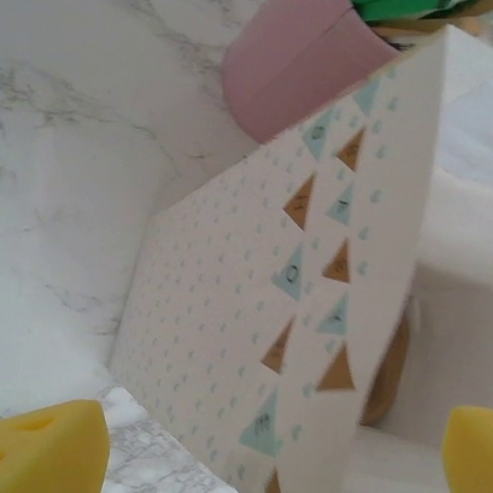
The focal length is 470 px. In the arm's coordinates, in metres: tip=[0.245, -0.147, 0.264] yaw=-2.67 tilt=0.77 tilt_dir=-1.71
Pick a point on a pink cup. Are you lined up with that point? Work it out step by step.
Pink cup: pixel (306, 47)
Going straight down, the gripper lands at: (98, 356)
Offset right in the picture ≈ 0.091 m
Offset up in the picture ≈ 0.183 m
Picture right, in the arm's axes = (cos(yaw), sin(yaw)) = (cos(-2.67), sin(-2.67)) = (-0.891, -0.454)
Picture up, in the arm's axes = (-sin(yaw), cos(yaw)) = (0.454, -0.891)
Move = offset right · picture right + offset up · picture up = 0.091 · (-0.891, -0.454) + 0.183 · (0.454, -0.891) = (0.002, -0.204) m
New position = tip + move = (0.245, -0.147) + (0.002, -0.204) = (0.247, -0.351) m
Length of the move = √(0.002² + (-0.204)²) = 0.204 m
Lined up (within 0.02 m)? 0.204 ≥ 0.02, so no
